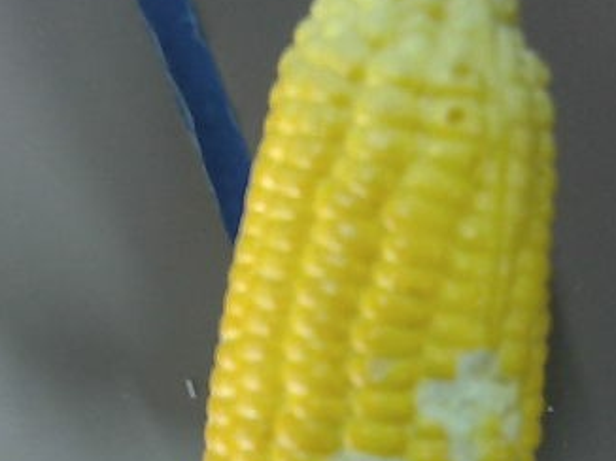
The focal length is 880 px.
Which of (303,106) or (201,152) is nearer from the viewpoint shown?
(303,106)

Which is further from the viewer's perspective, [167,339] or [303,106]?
[167,339]

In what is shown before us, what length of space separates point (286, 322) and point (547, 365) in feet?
0.316

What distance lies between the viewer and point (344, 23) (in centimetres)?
11.3

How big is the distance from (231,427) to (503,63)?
6.0 cm

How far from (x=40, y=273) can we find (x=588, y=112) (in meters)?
0.119

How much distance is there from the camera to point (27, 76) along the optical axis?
180 mm

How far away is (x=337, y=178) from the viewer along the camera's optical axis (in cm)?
11.2

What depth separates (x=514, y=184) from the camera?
0.112 metres

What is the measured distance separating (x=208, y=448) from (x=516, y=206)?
0.055 m

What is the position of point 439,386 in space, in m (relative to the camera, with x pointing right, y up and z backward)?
(0.017, -0.020, -0.111)

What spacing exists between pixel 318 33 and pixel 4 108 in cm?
9.1

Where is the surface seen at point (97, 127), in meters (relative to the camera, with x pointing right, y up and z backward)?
(-0.043, 0.021, -0.182)

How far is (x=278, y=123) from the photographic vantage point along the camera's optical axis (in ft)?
0.388

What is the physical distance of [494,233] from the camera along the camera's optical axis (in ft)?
0.364

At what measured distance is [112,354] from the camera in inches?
7.43

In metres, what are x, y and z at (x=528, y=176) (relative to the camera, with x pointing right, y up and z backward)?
(0.028, 0.007, -0.113)

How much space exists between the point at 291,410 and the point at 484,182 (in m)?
0.038

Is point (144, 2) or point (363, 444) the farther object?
point (144, 2)

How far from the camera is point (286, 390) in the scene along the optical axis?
0.114 m

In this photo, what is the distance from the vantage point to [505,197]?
0.365 feet
